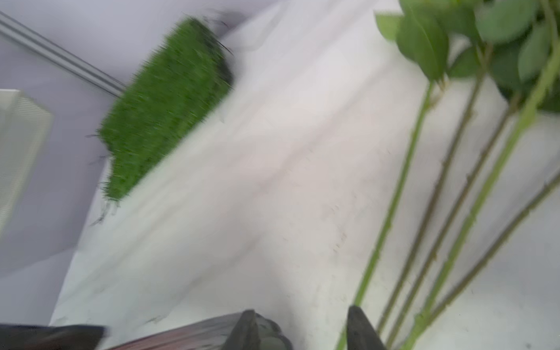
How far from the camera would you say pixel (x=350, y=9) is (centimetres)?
32.0 centimetres
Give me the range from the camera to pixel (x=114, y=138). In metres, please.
0.572 metres
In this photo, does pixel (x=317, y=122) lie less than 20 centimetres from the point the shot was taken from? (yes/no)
no
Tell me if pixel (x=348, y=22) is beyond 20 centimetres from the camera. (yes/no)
yes
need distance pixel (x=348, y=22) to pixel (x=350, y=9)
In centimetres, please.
2.0 centimetres
